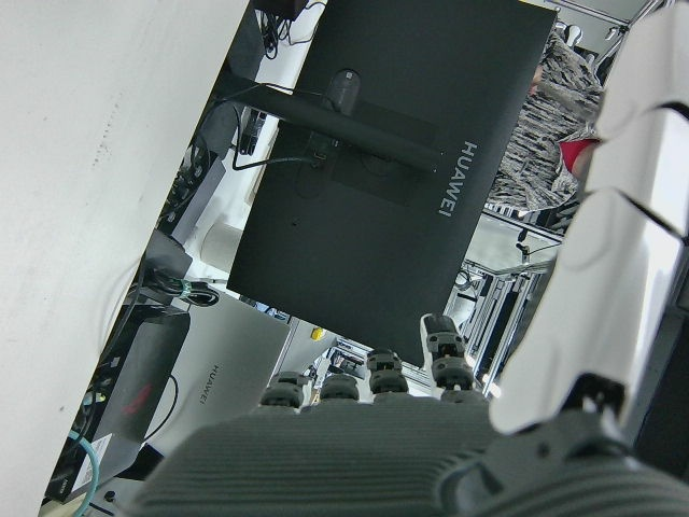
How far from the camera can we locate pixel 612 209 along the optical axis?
81mm

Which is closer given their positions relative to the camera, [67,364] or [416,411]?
[416,411]

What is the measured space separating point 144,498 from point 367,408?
0.045 m

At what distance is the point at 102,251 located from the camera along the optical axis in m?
0.464

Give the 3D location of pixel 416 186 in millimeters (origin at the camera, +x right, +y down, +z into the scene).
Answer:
(98, -105, 697)

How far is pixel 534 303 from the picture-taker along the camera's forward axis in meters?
0.086

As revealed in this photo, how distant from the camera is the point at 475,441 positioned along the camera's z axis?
92mm

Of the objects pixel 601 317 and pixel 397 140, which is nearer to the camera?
pixel 601 317

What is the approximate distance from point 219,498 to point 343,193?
2.117ft

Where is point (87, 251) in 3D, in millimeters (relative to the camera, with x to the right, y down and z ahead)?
(-230, -9, 444)

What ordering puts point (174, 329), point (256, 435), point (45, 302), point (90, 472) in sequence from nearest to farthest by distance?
point (256, 435) < point (45, 302) < point (90, 472) < point (174, 329)

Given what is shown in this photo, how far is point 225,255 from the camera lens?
0.889m

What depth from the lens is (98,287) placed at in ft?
1.578

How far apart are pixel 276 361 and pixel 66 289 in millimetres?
430

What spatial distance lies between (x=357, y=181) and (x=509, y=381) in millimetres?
640

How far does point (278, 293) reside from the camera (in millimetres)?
733

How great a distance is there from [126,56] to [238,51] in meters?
0.281

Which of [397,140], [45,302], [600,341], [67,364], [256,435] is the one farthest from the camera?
[397,140]

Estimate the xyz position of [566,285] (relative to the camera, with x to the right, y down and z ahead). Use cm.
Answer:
(3.6, 0.4, 8.1)

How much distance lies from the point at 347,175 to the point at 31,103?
1.441 ft

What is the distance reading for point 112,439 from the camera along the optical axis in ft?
2.304

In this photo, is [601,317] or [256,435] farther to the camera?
[256,435]

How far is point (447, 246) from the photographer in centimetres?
69.3
